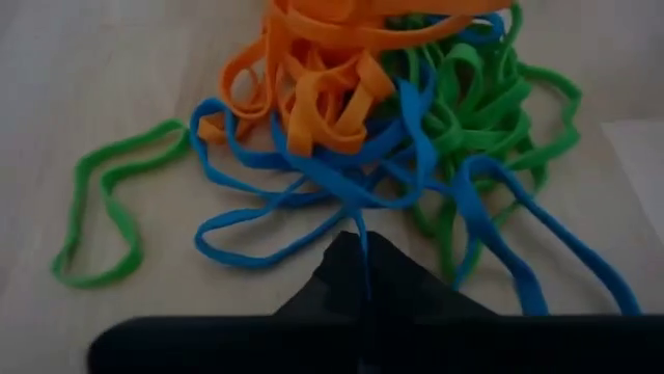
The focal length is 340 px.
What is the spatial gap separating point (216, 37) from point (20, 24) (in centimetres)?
7.6

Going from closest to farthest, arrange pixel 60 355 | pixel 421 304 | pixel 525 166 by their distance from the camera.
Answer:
pixel 421 304
pixel 60 355
pixel 525 166

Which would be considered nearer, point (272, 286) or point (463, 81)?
point (272, 286)

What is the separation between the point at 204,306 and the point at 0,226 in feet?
0.218

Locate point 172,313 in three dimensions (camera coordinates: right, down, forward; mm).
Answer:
(-44, 34, 91)

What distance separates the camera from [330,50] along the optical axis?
0.348 feet

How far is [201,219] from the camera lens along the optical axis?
10.3cm

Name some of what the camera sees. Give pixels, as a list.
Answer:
- blue rubber band (361, 225)

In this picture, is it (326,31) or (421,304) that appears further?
(326,31)

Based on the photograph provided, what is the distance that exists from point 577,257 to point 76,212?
15.0cm

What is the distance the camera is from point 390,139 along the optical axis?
0.351 ft

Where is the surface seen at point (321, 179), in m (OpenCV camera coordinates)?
(-0.004, -0.003, 0.104)

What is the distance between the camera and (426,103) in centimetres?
10.7

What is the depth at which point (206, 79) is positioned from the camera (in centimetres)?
12.5

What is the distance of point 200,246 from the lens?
9.6 cm

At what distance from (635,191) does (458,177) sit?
58 millimetres

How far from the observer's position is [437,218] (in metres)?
0.103

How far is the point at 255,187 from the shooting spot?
0.110 meters
